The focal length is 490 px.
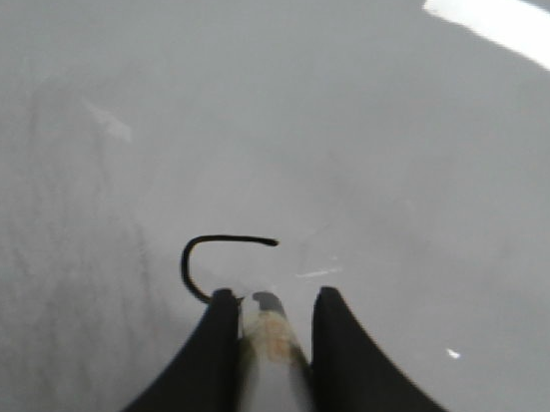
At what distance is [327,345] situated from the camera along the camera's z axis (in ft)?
0.289

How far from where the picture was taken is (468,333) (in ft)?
0.587

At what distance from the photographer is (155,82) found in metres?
0.201

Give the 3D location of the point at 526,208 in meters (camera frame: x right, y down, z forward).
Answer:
(0.089, 0.001, 0.175)

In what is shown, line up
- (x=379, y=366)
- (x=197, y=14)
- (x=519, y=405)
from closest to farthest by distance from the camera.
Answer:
(x=379, y=366)
(x=519, y=405)
(x=197, y=14)

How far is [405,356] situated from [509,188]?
0.071m

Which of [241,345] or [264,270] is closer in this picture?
[241,345]

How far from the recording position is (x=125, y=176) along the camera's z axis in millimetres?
204

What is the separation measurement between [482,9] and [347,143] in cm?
6.8

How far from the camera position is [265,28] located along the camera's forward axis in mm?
193

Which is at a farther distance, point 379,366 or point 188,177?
point 188,177

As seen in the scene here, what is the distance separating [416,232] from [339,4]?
0.092 m

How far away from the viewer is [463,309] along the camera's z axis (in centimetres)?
17.9

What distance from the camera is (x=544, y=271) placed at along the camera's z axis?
0.571 feet

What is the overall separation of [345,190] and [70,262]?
0.392ft

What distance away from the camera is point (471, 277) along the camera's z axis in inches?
7.03

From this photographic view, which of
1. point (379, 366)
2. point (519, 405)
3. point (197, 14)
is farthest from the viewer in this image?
point (197, 14)

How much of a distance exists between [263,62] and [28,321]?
14.7cm

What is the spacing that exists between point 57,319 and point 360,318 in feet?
0.414

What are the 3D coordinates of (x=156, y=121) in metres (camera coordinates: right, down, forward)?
(-0.049, -0.035, 0.201)

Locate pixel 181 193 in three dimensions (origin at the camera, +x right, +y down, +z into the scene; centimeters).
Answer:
(-3.8, -0.5, 19.9)

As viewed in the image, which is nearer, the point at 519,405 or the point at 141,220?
the point at 519,405

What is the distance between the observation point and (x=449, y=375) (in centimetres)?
18.0
